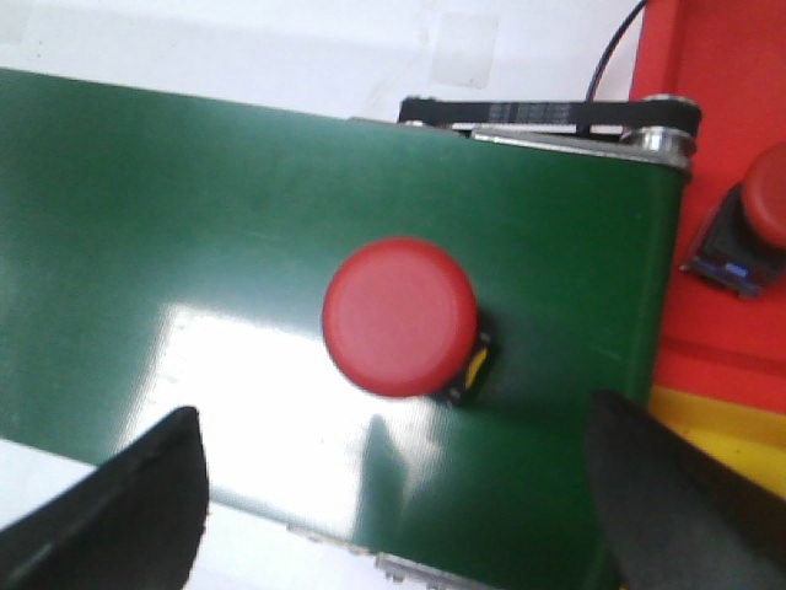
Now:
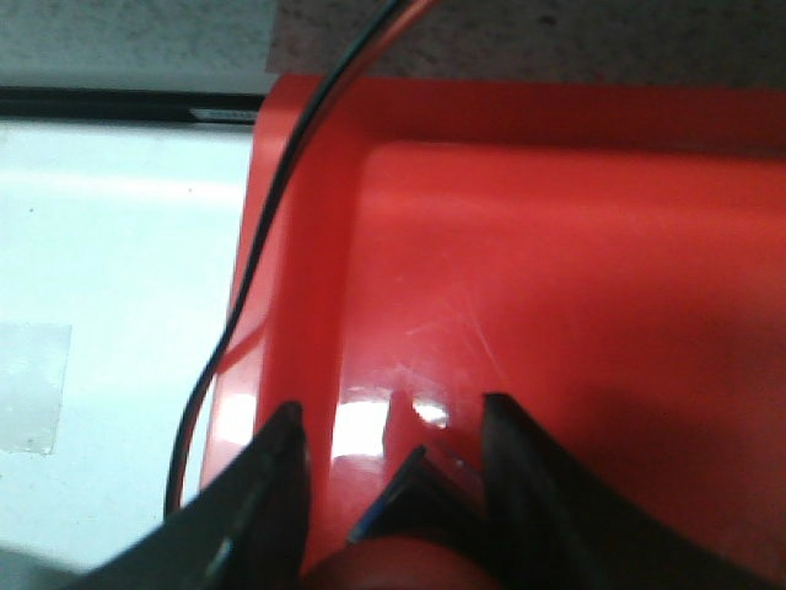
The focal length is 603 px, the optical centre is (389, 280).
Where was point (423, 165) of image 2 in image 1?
out of view
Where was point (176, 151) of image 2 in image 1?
out of view
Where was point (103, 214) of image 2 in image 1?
out of view
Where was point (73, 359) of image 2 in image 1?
[496, 42]
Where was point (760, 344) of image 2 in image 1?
out of view
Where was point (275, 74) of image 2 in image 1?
out of view
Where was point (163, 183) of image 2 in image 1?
out of view
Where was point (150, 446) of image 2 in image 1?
[551, 90]
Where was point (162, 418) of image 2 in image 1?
[559, 75]
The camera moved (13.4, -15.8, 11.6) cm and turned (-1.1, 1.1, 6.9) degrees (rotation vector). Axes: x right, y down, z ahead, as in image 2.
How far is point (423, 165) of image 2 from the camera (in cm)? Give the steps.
In image 1: out of view, so can't triangulate
Depth ≈ 18.5 cm
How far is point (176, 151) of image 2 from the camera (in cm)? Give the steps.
In image 1: out of view, so can't triangulate
Depth ≈ 20.2 cm
